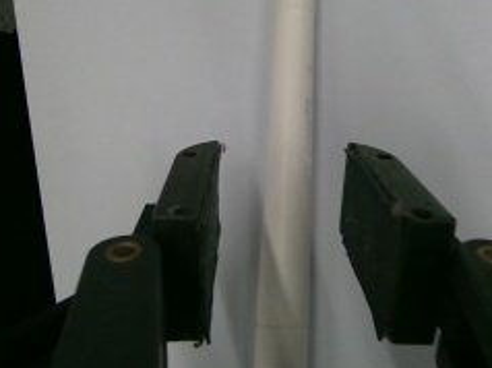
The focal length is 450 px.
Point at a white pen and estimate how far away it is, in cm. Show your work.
Position in the image: (290, 135)
Opposite edges: (265, 164), (312, 166)
Apparent size = √((312 − 265)² + (166 − 164)²) = 47 px
True size ≈ 1.3 cm
Depth = focal length × true size ÷ apparent size = 450 × 1.3 ÷ 47 = 12.4 cm
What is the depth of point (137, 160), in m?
0.14
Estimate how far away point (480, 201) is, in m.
0.13
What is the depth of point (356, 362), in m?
0.12
